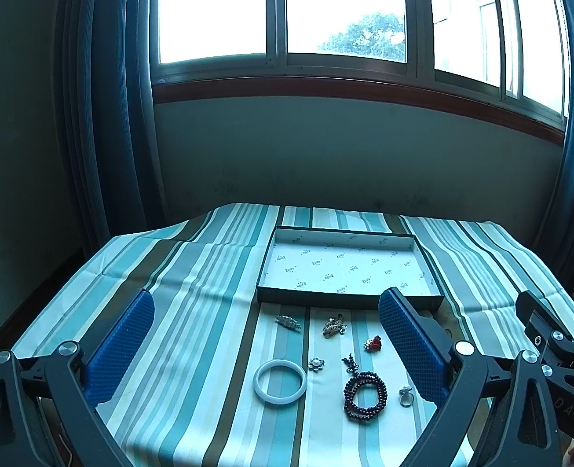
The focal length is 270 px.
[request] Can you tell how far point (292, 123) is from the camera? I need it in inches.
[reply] 35.6
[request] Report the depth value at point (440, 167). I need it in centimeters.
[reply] 93.1
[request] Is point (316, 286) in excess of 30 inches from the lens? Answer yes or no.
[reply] no
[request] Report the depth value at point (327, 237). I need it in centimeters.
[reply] 61.0
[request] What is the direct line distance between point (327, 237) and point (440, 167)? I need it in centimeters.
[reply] 66.6
